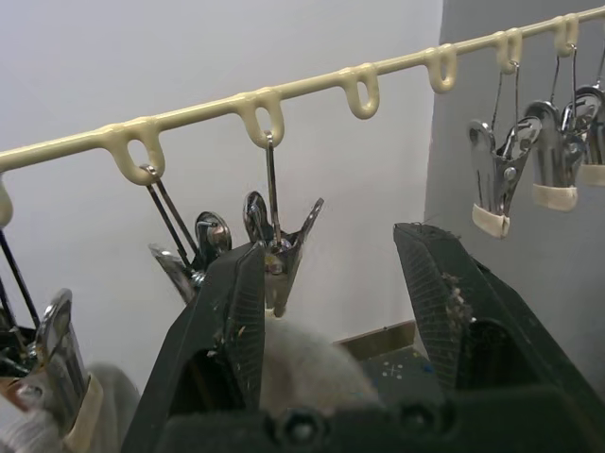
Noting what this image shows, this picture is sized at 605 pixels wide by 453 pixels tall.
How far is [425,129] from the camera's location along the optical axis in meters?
0.838

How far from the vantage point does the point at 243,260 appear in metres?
0.087

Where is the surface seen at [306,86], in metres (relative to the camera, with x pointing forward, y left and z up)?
(0.165, -0.002, 0.062)

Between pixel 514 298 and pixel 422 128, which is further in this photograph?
pixel 422 128

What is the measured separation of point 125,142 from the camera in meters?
0.148

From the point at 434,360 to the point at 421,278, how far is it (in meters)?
0.018

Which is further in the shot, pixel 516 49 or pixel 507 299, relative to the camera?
pixel 516 49

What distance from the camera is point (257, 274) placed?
95mm

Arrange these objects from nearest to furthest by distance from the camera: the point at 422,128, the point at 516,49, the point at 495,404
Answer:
the point at 495,404, the point at 516,49, the point at 422,128

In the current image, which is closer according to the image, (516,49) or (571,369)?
(571,369)

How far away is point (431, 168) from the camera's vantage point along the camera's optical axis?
34.31 inches

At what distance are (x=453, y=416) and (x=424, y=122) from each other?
0.855m

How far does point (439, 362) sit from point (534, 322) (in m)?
0.020

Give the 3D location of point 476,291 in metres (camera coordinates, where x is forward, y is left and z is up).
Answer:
(0.070, -0.032, -0.012)

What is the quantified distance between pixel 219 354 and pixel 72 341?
133 millimetres

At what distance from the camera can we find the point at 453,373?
71mm

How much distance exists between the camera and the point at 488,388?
2.72 inches

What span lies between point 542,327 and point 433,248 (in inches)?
0.99

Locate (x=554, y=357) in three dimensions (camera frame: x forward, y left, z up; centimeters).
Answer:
(6.1, -4.1, -2.1)

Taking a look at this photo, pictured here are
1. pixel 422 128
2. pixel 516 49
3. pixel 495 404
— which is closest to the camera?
pixel 495 404

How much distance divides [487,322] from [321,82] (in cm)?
13.2

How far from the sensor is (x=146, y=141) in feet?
0.502

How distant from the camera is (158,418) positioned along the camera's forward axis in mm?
60
